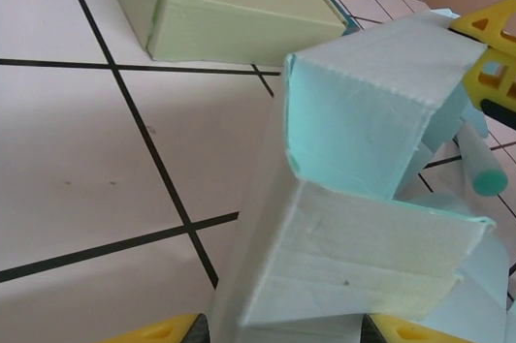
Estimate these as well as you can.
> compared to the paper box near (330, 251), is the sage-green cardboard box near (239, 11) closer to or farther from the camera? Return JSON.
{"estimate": "farther"}
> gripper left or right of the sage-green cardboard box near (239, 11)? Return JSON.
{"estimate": "right"}
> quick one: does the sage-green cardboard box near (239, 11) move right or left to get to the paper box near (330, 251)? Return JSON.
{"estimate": "right"}
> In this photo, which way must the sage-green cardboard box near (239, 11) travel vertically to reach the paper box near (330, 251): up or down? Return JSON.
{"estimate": "down"}
